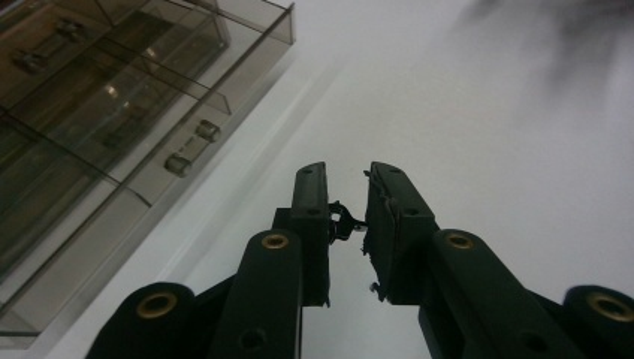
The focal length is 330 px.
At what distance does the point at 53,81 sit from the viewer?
170 mm

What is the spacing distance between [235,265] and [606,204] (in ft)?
0.747

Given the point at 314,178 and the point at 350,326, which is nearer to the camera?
the point at 314,178

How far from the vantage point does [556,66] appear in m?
0.253

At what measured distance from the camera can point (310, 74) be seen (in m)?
0.261

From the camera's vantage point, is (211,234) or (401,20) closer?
(211,234)

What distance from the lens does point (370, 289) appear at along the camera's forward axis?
0.588 ft

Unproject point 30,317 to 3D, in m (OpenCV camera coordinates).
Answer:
(-0.121, 0.058, 0.136)

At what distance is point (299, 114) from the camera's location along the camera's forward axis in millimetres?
241

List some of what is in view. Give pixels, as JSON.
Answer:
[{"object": "small dark scrap", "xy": [343, 220]}]

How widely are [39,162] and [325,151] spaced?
0.168 metres

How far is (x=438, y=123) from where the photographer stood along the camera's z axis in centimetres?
23.2

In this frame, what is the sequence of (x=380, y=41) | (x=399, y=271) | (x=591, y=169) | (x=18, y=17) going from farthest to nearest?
1. (x=380, y=41)
2. (x=591, y=169)
3. (x=18, y=17)
4. (x=399, y=271)

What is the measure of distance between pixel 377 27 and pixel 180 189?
212 millimetres

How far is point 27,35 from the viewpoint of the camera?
0.155 metres

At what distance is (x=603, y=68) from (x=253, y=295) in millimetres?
321

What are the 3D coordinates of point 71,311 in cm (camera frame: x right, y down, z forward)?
(-13.8, 7.4, 18.0)

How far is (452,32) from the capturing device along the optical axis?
0.276 m
